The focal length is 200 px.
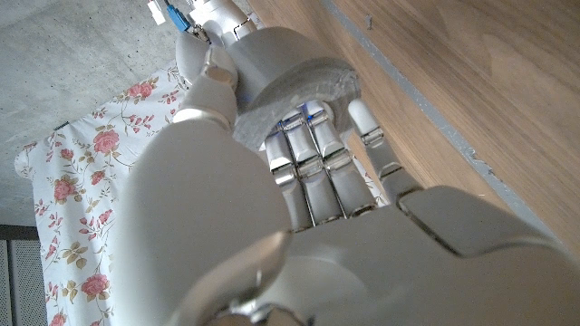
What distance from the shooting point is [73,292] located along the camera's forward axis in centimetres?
46.7

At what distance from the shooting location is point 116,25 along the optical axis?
69.2 cm

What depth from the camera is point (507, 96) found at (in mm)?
206

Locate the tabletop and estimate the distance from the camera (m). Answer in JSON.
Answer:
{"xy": [453, 62], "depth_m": 0.236}

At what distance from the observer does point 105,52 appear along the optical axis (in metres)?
0.731

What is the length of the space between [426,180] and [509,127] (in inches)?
6.31

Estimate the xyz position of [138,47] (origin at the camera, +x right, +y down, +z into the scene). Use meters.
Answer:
(-0.584, -0.441, 0.769)

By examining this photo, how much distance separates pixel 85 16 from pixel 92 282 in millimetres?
736

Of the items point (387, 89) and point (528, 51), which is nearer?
point (528, 51)

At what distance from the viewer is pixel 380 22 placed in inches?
11.72

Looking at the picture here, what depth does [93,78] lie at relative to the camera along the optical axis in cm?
76.9

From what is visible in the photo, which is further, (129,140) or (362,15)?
(129,140)

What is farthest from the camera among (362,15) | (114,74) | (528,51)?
(114,74)

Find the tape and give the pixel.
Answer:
(290,86)

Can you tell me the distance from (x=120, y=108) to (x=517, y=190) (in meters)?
0.970

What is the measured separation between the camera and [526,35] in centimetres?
17.5

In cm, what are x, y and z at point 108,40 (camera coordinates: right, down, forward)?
(-64.3, -42.9, 70.8)

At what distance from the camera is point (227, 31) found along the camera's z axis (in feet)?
0.880

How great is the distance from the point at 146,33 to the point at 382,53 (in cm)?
86.5
